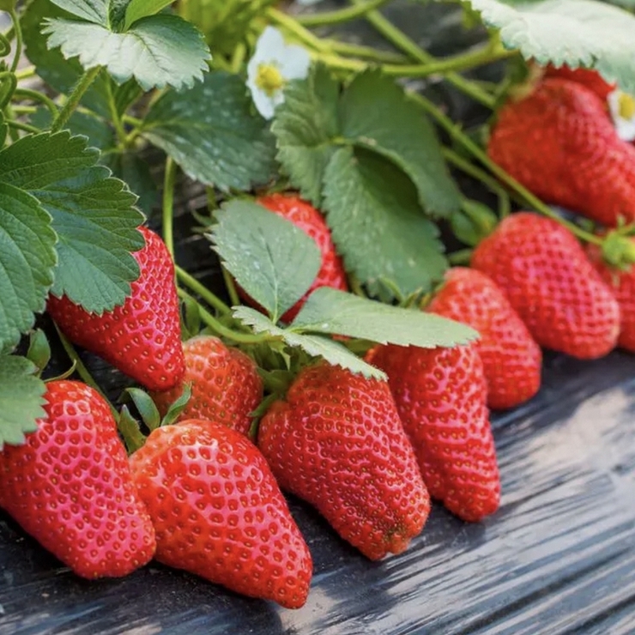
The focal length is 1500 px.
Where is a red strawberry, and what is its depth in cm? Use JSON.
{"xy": [347, 457], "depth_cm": 38.4}
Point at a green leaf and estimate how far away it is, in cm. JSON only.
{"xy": [378, 321], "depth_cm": 39.4}
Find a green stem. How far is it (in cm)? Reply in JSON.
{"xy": [499, 170], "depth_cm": 48.8}
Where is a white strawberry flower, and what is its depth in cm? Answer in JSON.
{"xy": [274, 69], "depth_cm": 44.5}
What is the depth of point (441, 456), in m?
0.409
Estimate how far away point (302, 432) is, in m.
0.387
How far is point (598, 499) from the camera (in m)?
0.442
